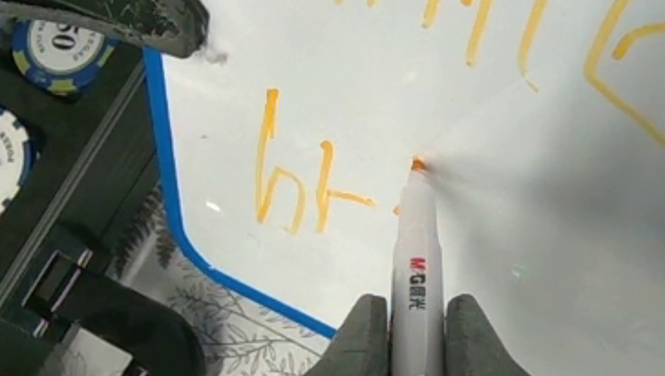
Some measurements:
Operator: the depth at point column 232, row 260?
Robot: 25.8 cm.
Operator: depth from camera for point column 380, row 245
Robot: 21.2 cm.
Operator: For the log: distance between point column 380, row 245 and point column 316, row 50?
Robot: 5.9 cm.
Operator: Find the distance between point column 459, row 176 and the camera.
Robot: 18.0 cm.
Operator: Which has the larger depth value, point column 249, row 165 or point column 410, row 114?
Robot: Point column 249, row 165.
Operator: How far away from the viewer does point column 589, row 349 sit?
Robot: 19.4 cm.
Operator: Point column 316, row 50 — depth?
Robot: 17.8 cm.
